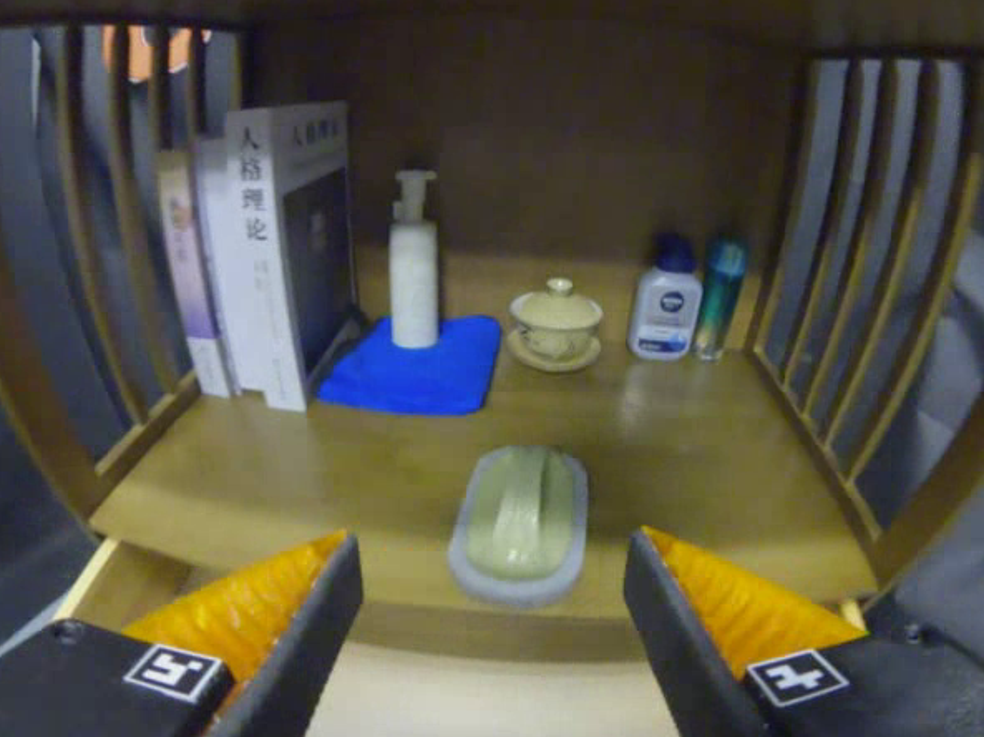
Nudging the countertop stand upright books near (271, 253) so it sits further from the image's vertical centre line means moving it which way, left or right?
left
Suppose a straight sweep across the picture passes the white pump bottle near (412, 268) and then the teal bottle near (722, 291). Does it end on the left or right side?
right
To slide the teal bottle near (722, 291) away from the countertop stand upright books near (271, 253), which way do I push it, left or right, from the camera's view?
right
